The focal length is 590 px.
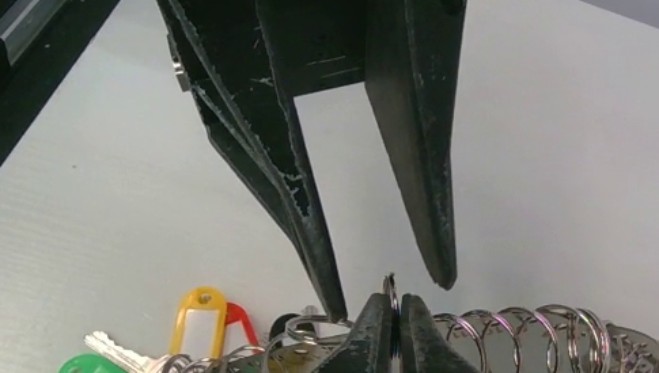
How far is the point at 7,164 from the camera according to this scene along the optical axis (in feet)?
1.056

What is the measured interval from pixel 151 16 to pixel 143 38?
0.023 m

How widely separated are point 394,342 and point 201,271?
0.201 metres

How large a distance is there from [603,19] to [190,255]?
481 millimetres

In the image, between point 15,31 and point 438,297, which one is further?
point 15,31

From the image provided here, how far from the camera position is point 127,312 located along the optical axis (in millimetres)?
279

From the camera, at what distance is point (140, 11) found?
42.4 centimetres

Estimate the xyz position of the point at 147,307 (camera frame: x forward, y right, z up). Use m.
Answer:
(0.283, -0.085, -0.057)

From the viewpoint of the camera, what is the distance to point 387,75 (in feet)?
0.537

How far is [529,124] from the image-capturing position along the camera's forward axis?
17.18 inches

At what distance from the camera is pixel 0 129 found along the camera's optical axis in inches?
13.63

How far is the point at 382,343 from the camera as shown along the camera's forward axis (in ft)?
0.347

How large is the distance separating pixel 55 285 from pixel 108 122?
0.108 meters

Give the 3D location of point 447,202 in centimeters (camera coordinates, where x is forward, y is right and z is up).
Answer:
(15.6, 3.2, -0.4)

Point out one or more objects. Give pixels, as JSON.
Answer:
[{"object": "keyring", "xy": [527, 349]}]

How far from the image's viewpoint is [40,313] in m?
0.272

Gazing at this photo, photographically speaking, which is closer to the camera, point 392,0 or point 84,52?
point 392,0

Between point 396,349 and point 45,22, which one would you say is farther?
point 45,22
